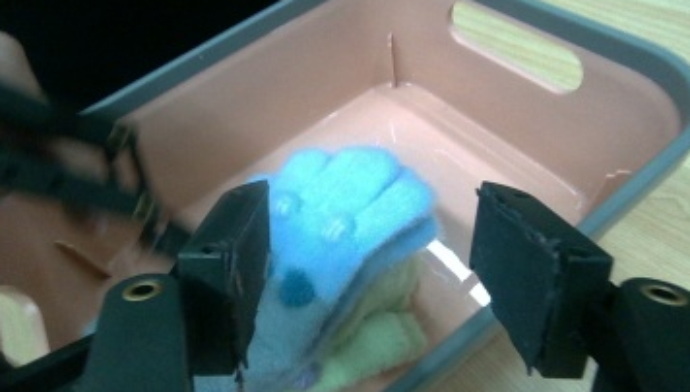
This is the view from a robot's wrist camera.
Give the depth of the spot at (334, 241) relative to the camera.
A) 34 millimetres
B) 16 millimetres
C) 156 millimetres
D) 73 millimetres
C) 156 millimetres
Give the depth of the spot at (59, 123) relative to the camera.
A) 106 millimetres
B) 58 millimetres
A) 106 millimetres
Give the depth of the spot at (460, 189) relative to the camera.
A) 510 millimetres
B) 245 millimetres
B) 245 millimetres
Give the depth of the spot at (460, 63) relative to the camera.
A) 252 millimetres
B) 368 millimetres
A) 252 millimetres
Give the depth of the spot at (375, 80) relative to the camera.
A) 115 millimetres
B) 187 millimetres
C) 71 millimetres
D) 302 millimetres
D) 302 millimetres
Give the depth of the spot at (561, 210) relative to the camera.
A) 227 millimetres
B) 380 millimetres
A) 227 millimetres
